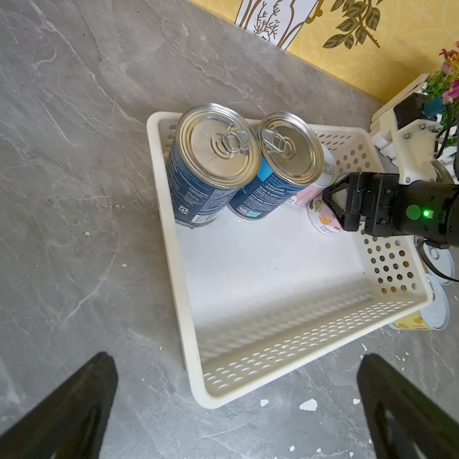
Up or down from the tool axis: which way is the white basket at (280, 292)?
down
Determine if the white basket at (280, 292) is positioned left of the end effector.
no
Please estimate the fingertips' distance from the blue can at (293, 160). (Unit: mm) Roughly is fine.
about 230 millimeters
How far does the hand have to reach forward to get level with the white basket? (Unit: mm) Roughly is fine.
about 207 millimeters
